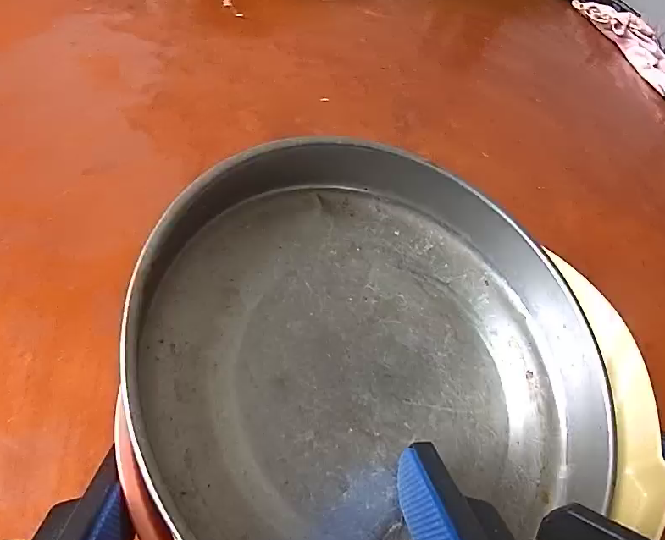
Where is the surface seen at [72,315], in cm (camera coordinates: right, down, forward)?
(-7.5, 1.2, 13.7)

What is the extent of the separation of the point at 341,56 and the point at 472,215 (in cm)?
14.7

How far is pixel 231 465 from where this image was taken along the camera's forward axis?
105 millimetres

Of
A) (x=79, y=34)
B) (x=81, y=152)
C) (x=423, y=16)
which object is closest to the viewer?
(x=81, y=152)

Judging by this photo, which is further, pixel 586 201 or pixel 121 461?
pixel 586 201

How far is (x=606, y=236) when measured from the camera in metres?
0.273

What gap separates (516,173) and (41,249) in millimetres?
229

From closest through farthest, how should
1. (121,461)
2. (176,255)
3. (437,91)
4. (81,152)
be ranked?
(121,461)
(176,255)
(81,152)
(437,91)

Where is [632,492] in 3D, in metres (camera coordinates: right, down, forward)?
(0.088, 0.061, 0.122)

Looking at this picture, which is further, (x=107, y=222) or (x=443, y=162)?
(x=443, y=162)

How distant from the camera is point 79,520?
7.6cm

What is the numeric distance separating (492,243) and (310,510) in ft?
0.321

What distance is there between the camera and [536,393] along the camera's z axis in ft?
0.481

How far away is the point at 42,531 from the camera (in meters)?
0.074

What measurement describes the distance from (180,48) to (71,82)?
5.6 centimetres

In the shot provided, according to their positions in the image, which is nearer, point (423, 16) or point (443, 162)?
point (443, 162)

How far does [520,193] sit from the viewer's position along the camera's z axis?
25.5cm

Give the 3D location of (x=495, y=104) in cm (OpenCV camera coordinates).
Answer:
(10.1, -10.3, 29.9)

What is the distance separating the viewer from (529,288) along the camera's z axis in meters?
0.156

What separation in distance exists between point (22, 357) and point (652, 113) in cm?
58.4

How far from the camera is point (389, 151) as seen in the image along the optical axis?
15.1 cm

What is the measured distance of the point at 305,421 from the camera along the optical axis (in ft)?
0.392

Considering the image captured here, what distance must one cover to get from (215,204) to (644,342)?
23.0 centimetres
